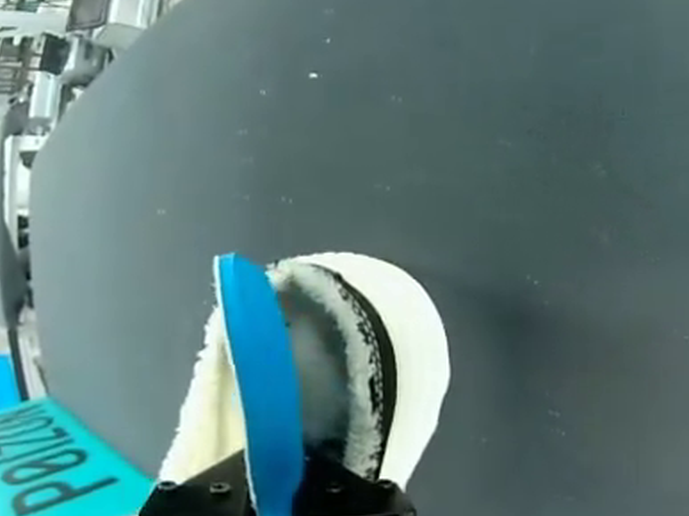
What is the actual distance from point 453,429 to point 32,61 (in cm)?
429.5

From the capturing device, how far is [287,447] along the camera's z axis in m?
0.08

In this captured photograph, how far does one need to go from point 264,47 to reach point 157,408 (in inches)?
9.74

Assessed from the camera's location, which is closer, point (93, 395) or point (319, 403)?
point (319, 403)

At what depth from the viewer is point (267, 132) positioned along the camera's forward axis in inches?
6.60

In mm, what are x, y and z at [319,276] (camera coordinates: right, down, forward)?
(-7, 6, 113)

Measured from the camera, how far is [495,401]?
117mm

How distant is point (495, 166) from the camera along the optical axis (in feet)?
0.39

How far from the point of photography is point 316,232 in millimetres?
155

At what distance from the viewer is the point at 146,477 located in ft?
0.83

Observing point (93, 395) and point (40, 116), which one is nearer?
point (93, 395)

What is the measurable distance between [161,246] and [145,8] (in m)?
1.93

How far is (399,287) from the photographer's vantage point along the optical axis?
0.13 metres

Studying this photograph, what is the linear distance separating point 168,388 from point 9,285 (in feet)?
3.43

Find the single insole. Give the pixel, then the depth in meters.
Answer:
(255, 397), 0.077 meters

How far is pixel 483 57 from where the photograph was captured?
116 mm

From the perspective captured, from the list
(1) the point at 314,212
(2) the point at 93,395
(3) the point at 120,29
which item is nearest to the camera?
(1) the point at 314,212

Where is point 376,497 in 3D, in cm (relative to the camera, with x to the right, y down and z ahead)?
(1.0, 5.7, 7.8)
